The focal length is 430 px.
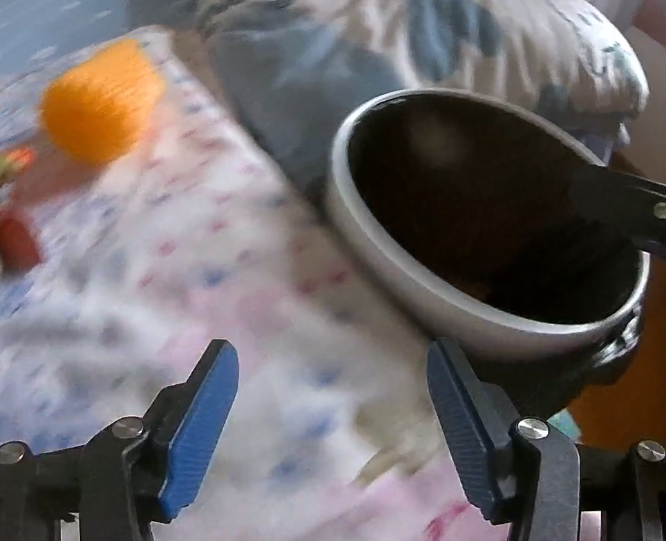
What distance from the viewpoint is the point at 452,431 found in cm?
9.4

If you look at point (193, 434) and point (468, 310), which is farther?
point (468, 310)

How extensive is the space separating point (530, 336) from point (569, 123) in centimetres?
37.9

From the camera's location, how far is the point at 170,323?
0.548ft

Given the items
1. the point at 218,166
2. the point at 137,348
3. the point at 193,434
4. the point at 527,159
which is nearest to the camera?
the point at 193,434

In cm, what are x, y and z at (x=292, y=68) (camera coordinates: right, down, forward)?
(-3.2, -16.1, 31.3)

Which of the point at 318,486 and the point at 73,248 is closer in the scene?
the point at 318,486

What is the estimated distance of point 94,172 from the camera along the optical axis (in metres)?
0.216

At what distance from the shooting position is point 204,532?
0.393ft

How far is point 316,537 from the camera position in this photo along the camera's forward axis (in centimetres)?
12.4

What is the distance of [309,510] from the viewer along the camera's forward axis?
0.425ft

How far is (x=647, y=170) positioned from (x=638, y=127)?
164 mm

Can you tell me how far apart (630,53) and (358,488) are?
24.91 inches

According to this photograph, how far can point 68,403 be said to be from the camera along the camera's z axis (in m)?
0.139

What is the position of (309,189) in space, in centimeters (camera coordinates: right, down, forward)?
(-1.7, -5.8, 30.1)

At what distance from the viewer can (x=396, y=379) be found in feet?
0.536

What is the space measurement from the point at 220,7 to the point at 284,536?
0.421m

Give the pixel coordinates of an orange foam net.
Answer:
(99, 108)
